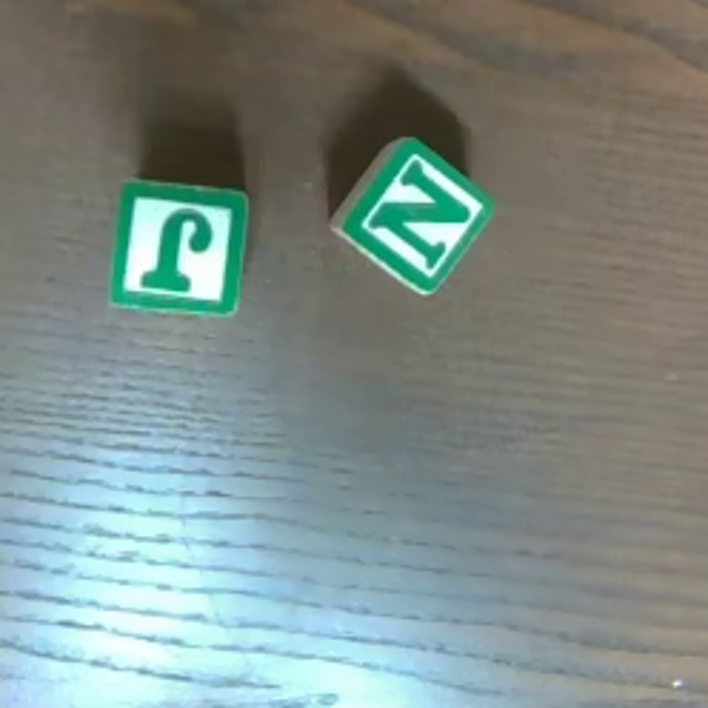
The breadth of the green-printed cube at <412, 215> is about 31 mm.
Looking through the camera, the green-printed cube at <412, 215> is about 229 mm away.
